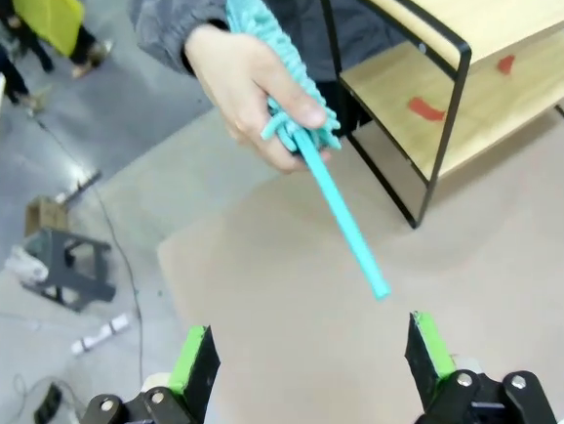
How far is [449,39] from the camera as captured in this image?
0.627 feet

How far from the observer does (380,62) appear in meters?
0.446

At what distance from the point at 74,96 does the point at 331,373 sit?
2.853 meters

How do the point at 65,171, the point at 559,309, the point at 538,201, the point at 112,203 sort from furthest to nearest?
the point at 65,171, the point at 112,203, the point at 538,201, the point at 559,309

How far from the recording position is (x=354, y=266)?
1.694ft

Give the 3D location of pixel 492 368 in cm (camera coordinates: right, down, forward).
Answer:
(30.1, 22.2, 40.9)

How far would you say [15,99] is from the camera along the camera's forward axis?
7.932 feet

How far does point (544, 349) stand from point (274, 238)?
464 mm

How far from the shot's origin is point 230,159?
1.747 meters

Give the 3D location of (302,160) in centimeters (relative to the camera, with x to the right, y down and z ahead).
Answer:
(1.5, -3.8, 25.8)

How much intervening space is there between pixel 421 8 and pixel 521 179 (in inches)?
16.95

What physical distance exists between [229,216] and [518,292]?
48.3 centimetres

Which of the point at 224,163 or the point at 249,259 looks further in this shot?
the point at 224,163

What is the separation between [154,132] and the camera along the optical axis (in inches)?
77.56

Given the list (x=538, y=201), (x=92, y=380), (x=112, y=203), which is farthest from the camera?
(x=112, y=203)

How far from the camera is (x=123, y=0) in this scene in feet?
9.488

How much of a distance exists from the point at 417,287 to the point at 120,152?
1.974 metres

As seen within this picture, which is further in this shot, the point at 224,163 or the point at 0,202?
the point at 0,202

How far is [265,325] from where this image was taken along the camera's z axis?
20.33 inches

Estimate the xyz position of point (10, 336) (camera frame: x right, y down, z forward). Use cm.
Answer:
(-177.1, 79.1, 171.2)

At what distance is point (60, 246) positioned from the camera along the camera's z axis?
1.398 m

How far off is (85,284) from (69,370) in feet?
1.760

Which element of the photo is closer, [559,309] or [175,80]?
[559,309]
